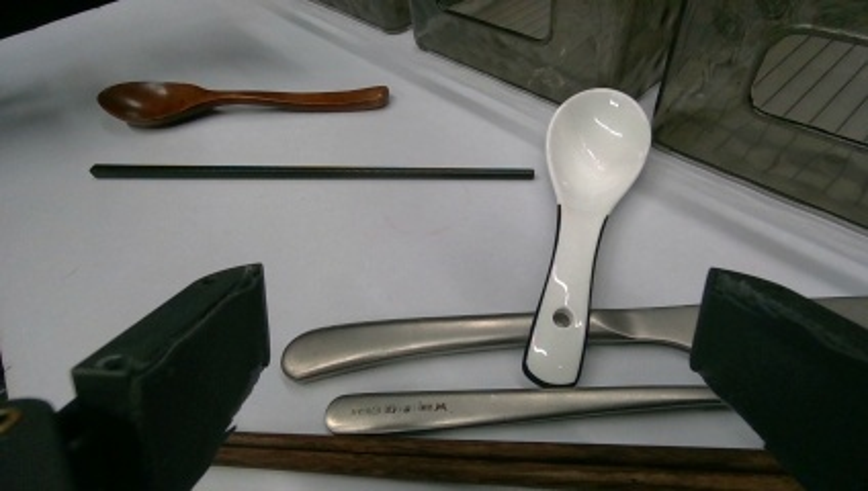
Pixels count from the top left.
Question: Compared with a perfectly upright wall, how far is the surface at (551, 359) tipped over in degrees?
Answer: approx. 66 deg

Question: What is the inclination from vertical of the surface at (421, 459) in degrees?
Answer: approx. 85 deg

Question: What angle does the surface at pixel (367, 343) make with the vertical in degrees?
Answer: approx. 83 deg

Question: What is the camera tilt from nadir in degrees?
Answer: approx. 42 deg

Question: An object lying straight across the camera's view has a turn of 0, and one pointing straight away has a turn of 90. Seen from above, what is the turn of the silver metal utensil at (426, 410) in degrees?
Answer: approx. 1 deg

